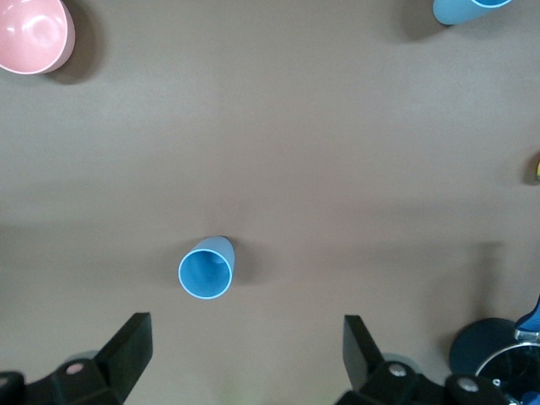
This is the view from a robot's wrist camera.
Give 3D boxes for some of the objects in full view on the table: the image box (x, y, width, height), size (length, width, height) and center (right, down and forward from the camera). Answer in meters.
1. blue plastic cup: [178, 236, 57, 64]; [0.080, 0.079, 0.107]; [-0.094, 0.094, 0.524] m

